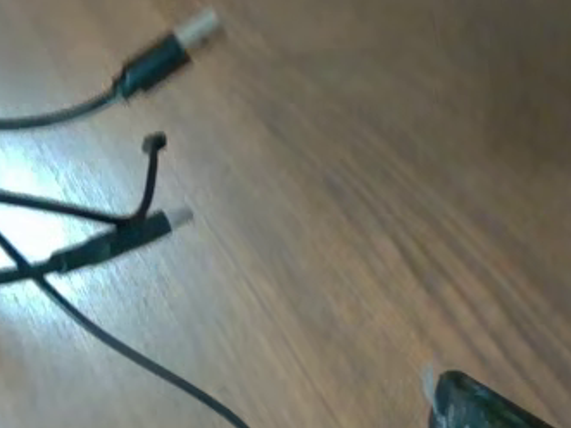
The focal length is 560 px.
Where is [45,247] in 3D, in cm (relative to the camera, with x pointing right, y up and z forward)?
(-16.1, -2.3, 35.8)

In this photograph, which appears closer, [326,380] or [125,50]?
[326,380]

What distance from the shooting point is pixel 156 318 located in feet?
1.037

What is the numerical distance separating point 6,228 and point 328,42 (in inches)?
9.97

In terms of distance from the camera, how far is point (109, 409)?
0.307 m

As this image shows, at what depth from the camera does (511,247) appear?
0.271 metres

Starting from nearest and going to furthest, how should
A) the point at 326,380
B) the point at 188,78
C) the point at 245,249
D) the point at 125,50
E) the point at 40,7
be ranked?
the point at 326,380 → the point at 245,249 → the point at 188,78 → the point at 125,50 → the point at 40,7

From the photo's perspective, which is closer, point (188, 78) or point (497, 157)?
point (497, 157)

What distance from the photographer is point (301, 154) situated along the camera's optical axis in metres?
0.319

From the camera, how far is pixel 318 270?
0.295 meters

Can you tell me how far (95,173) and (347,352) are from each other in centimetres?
20.2

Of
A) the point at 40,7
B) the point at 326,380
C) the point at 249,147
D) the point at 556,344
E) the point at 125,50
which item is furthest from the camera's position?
the point at 40,7

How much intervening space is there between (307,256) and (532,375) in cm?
11.2

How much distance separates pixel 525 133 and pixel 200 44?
205 mm

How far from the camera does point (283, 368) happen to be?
0.285 meters

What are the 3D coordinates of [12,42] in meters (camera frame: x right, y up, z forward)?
(-0.229, 0.145, 0.439)

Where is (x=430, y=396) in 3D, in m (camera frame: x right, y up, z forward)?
(0.063, -0.080, 0.261)

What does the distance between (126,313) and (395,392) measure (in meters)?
0.155

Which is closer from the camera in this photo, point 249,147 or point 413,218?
point 413,218

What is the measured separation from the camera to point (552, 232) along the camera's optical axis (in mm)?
268

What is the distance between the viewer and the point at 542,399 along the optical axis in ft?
0.817

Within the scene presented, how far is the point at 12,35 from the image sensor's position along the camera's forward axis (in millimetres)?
442
